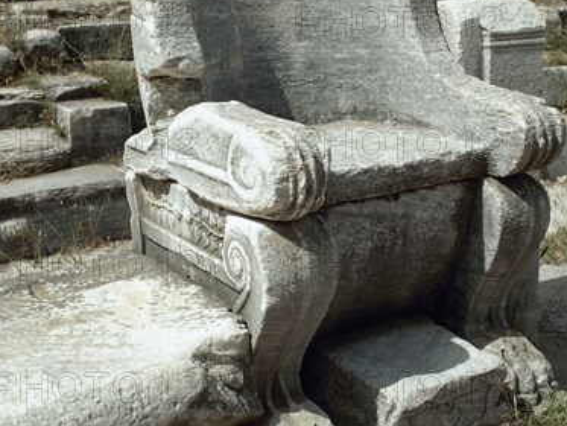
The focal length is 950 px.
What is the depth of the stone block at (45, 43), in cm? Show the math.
Opposite edges: (20, 45), (64, 45)
Physical span ~ 26.6 cm
Apparent span = 64 - 20 = 44 px
Distance = focal length * physical span / apparent span = 950 * 26.6 / 44 = 574.3 cm
